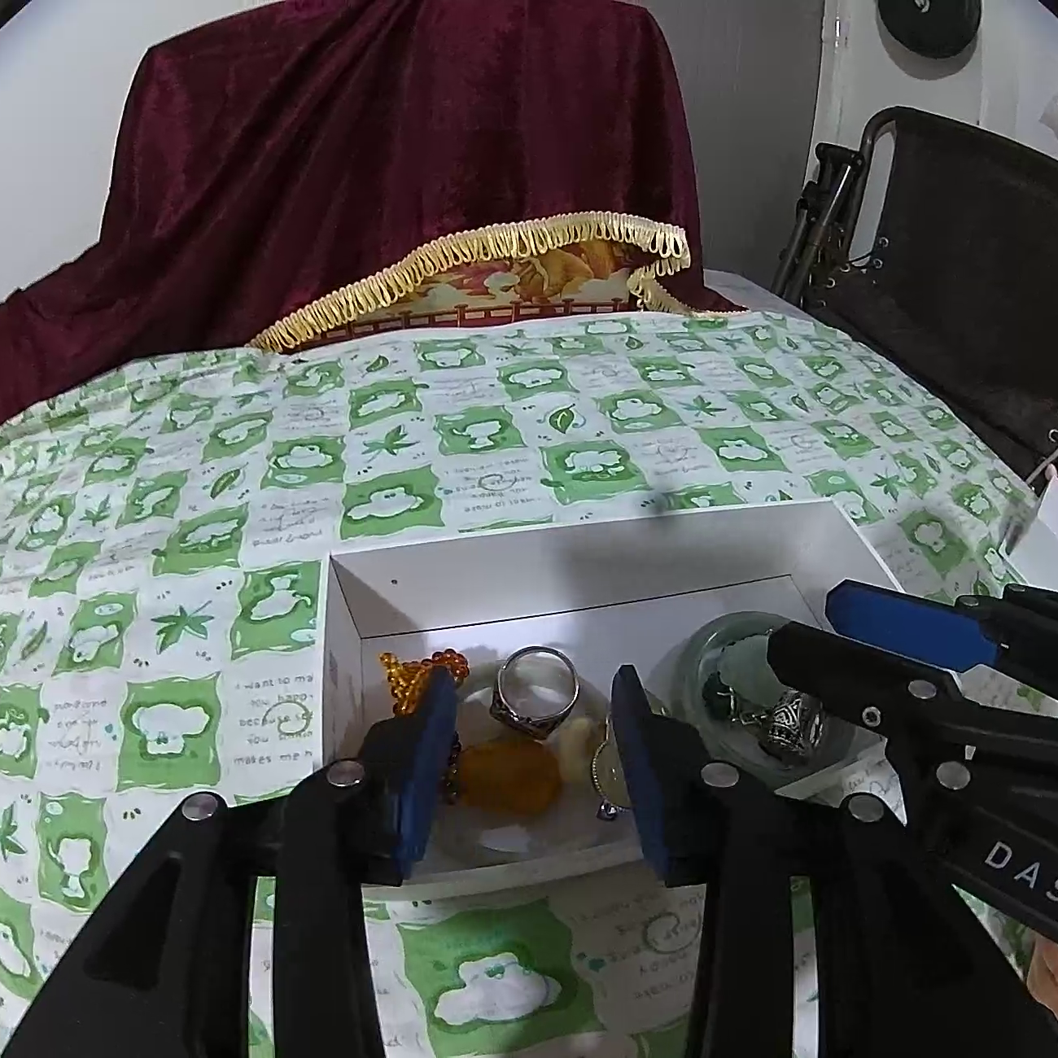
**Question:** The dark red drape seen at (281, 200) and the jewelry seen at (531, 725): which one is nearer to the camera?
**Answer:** jewelry

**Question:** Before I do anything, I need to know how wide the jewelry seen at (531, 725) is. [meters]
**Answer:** 0.026

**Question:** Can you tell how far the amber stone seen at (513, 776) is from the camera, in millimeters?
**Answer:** 131

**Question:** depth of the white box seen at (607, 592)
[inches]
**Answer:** 7.0

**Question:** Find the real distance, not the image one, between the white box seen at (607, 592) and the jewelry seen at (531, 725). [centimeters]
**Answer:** 6.0

